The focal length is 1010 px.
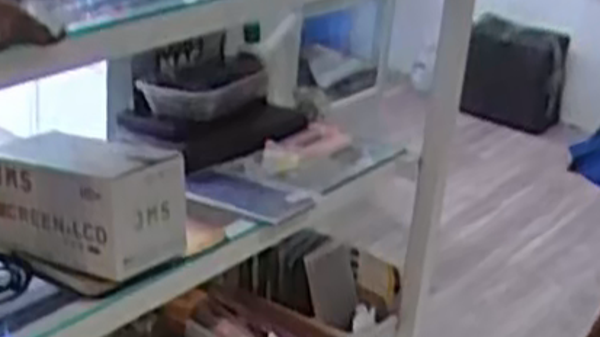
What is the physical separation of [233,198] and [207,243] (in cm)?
10.0

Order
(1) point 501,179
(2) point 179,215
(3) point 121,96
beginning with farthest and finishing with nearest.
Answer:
(1) point 501,179 → (3) point 121,96 → (2) point 179,215

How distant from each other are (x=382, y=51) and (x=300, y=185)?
154.8 cm

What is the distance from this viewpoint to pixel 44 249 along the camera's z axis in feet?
2.936

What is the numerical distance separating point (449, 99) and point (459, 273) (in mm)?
961

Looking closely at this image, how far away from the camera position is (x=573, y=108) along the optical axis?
2.706 metres

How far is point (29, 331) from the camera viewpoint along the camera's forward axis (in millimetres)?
841

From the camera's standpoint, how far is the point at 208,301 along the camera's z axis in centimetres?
121.2

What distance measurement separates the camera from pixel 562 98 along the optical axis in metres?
2.710

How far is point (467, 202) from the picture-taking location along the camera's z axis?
8.070 ft

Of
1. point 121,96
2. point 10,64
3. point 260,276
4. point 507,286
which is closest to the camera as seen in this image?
point 10,64

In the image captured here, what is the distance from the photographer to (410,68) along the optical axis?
2896mm

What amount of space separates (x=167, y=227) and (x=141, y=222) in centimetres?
4.0

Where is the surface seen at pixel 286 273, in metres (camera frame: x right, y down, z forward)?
(-0.016, 0.130, 1.247)

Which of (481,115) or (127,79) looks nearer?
(127,79)

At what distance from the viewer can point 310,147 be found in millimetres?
1176

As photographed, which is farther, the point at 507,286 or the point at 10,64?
the point at 507,286

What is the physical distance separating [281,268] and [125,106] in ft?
0.958

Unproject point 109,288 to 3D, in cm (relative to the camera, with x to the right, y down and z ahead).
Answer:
(-16.7, 10.5, 87.9)

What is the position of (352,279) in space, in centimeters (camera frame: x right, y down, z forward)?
(6.7, 14.2, 129.1)

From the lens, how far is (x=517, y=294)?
2.110 m

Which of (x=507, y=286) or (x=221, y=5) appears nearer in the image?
(x=221, y=5)

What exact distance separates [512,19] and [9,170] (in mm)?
2038
